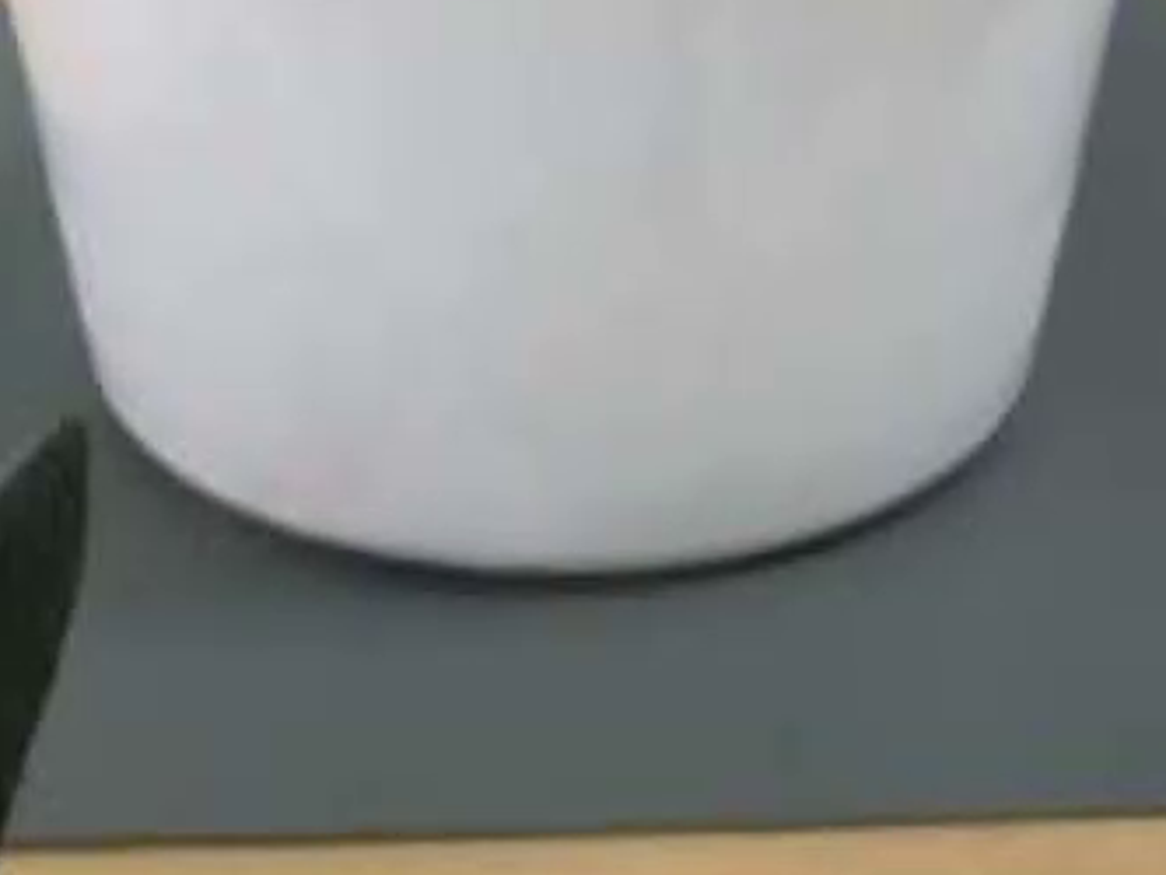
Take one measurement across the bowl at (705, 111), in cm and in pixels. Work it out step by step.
Physical span ≈ 17.2 cm
Edges: (34, 108), (1092, 114)
Span in pixels = √((1092 - 34)² + (114 - 108)²) = 1058 px
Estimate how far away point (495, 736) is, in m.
0.245
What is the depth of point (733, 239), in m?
0.246
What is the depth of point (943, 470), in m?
0.296
